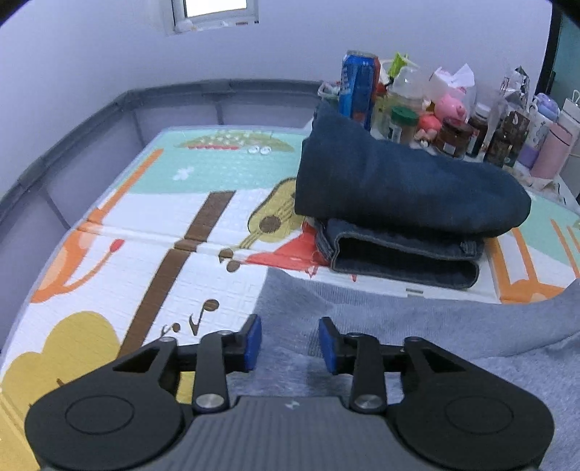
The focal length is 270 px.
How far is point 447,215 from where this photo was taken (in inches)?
9.33

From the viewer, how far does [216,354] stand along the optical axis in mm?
84

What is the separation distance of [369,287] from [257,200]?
18.2 centimetres

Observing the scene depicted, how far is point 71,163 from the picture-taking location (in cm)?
94.5

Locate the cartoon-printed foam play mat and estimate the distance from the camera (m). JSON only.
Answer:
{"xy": [181, 225], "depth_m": 0.320}

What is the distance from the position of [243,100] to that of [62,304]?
4.119 feet

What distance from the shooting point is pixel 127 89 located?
1169mm

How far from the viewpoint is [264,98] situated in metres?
1.15

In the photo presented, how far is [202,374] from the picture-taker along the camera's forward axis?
2.80 inches

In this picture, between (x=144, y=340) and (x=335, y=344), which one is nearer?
(x=335, y=344)

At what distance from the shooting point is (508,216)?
217 mm

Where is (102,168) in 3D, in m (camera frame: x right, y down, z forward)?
(-1.033, -0.479, 1.169)

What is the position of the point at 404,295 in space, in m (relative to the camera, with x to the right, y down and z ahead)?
(0.108, 0.038, 0.243)

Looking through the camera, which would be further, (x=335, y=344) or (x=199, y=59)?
(x=199, y=59)

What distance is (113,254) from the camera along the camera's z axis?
0.28 m

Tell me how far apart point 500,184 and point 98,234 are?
0.51 m

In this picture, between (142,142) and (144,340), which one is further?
(142,142)

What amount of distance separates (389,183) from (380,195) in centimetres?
1.8
